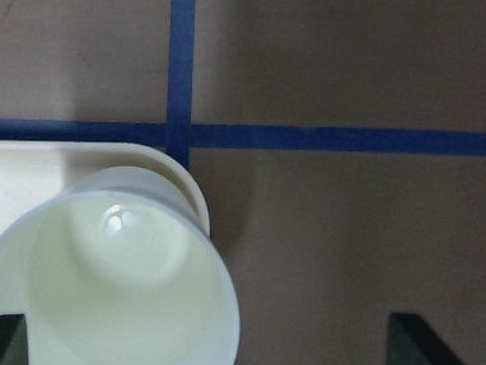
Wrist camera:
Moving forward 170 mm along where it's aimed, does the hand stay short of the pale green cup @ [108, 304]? no
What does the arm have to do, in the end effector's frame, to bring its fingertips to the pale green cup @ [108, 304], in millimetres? Measured from the fingertips in the gripper frame, the pale green cup @ [108, 304] lies 38 mm left, 32 mm down and 84 mm forward.
